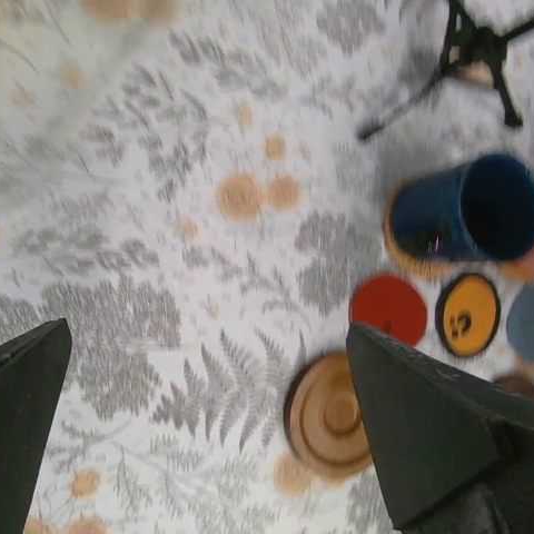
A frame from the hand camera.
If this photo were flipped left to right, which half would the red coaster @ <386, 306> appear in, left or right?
left

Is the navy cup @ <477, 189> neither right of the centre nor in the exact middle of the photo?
no

